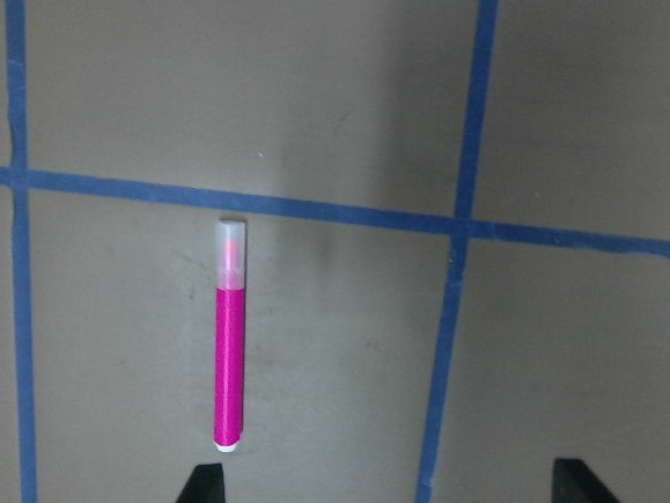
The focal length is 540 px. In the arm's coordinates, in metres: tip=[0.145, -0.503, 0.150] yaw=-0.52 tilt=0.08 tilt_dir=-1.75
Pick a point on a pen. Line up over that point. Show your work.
Pen: at (230, 231)
Where the gripper would land: (359, 330)
Gap right in the picture ≈ -0.068 m
Gap up in the picture ≈ 0.060 m
Picture right, in the arm's axes = (cos(yaw), sin(yaw)) = (cos(-0.52), sin(-0.52)) = (0.868, -0.497)
Picture up, in the arm's axes = (-sin(yaw), cos(yaw)) = (0.497, 0.868)
Move = gap right · picture right + gap up · picture up = -0.068 · (0.868, -0.497) + 0.060 · (0.497, 0.868) = (-0.029, 0.086) m
Goal = tip + move = (0.145, -0.503) + (-0.029, 0.086) = (0.116, -0.417) m
Distance to move = √((-0.029)² + 0.086²) = 0.091 m
Lined up to begin with (within 0.02 m)? 0.091 ≥ 0.02, so no
